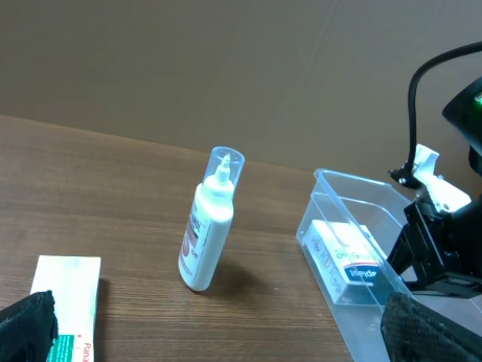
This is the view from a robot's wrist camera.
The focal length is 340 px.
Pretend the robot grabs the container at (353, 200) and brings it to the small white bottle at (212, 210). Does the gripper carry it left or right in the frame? left
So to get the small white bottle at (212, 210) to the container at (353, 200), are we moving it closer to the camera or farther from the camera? farther
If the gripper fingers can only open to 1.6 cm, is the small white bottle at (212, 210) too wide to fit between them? yes
